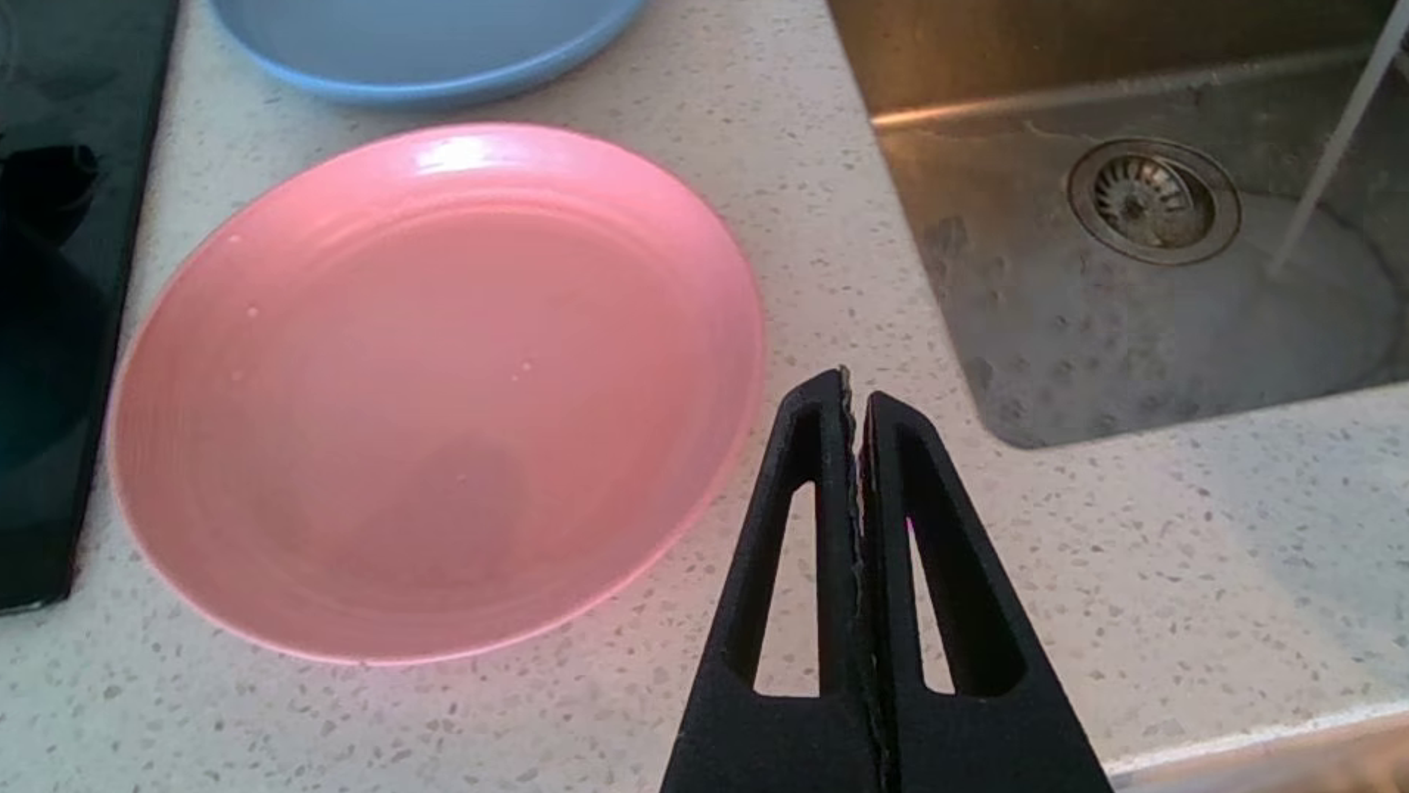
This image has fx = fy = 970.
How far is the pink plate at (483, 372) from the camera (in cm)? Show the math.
Actual size ≈ 19.6 cm
Edge pixels: (140, 544), (736, 246)
Size in pixels = √((736 − 140)² + (544 − 246)²) = 666 px
Distance from the camera = focal length × actual size / size in pixels = 970 × 19.6 / 666 = 28.5 cm
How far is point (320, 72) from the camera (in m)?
0.390
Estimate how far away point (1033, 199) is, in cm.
68.2
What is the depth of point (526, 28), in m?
0.413
